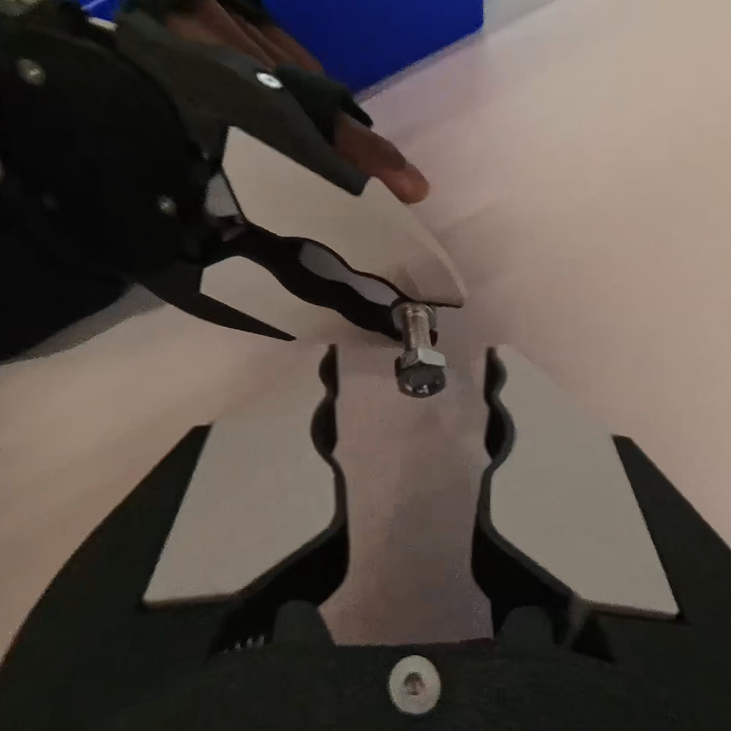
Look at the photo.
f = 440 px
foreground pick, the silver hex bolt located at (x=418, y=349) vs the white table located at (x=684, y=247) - the silver hex bolt
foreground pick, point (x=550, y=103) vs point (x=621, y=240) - point (x=621, y=240)
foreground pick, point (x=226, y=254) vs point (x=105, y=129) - point (x=105, y=129)
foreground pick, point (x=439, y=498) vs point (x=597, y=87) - point (x=439, y=498)
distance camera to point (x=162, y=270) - 17.3 cm
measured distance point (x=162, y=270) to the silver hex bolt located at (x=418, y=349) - 10.1 cm
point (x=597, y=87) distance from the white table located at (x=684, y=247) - 11.8 cm
